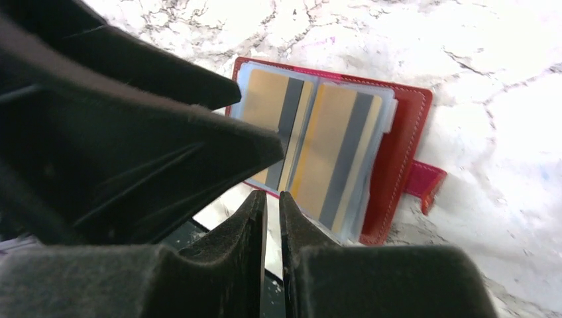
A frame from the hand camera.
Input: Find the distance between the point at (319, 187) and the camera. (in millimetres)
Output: Looks like 191mm.
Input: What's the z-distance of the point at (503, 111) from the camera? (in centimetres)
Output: It's 14.9cm away.
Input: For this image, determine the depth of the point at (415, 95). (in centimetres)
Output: I'd say 17.1cm.
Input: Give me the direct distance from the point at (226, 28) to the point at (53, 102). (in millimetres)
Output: About 199mm, straight-line.
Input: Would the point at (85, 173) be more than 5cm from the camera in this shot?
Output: yes
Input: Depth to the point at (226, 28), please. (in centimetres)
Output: Around 25.3cm.
